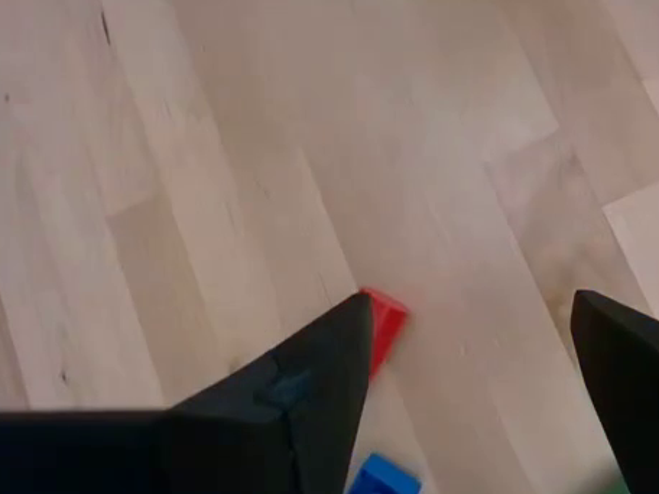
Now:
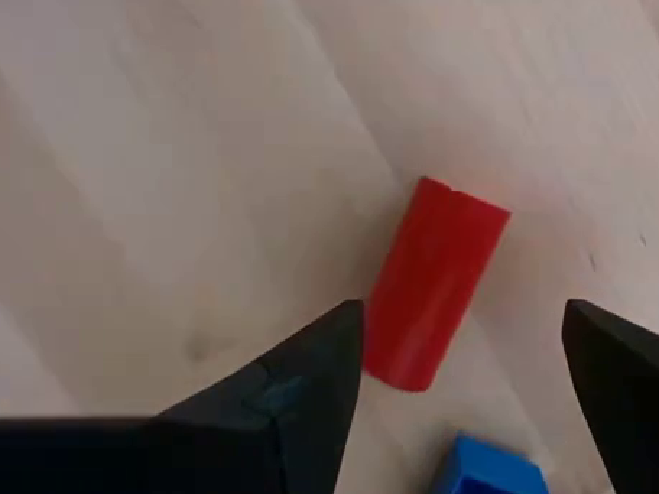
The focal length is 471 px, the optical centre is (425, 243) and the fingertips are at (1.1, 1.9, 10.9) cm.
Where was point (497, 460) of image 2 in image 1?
[397, 474]
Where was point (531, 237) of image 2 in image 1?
[426, 328]
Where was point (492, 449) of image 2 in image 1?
[393, 467]
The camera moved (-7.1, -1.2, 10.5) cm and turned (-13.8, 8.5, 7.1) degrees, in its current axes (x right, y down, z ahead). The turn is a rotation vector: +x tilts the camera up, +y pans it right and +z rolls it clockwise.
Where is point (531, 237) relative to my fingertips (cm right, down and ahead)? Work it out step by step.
In image 1: (426, 328)
Lens distortion: small
With the camera's turn undone = (426, 328) rotated by (13.8, -8.5, -7.1) degrees = (359, 218)
Disparity in x = 359 - 531 = -172 px
Pixels from centre = 359 - 425 = -66 px
Depth = (focal length · move right - pixels from centre · move ahead) / disparity = (471 · (-7.1) - (-66) · 10.5) / (-172) = (-3344.1 - (-693)) / (-172) = -2651.1 / (-172) = 15.4 cm
Right of the camera = (x - centre x) · depth / focal length = (531 - 425) · 15.4 / 471 = 3.5 cm
Down from the camera = (y - centre y) · depth / focal length = (237 - 243) · 15.4 / 471 = -0.2 cm
Offset = (right, down, depth) - fingertips = (3.5, -0.2, 15.4) - (1.1, 1.9, 10.9) = (2.4, -2.1, 4.5) cm
If I closed now, would that point be between the fingertips? no
